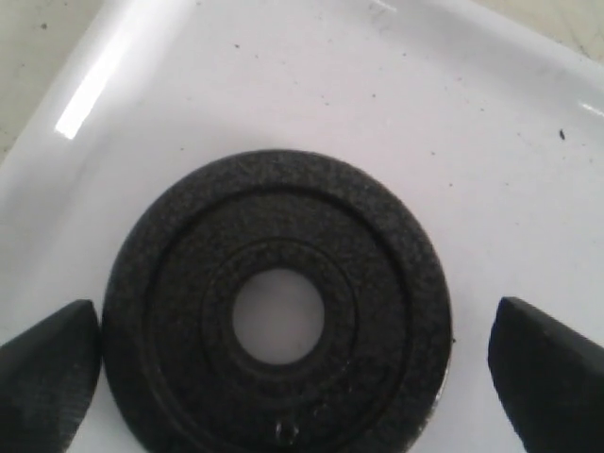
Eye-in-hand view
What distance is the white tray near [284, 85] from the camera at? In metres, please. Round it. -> About 0.15 m
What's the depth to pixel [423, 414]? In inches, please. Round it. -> About 4 in
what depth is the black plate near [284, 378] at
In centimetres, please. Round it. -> About 11 cm
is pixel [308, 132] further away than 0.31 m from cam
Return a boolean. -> False
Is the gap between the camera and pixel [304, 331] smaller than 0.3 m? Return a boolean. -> True
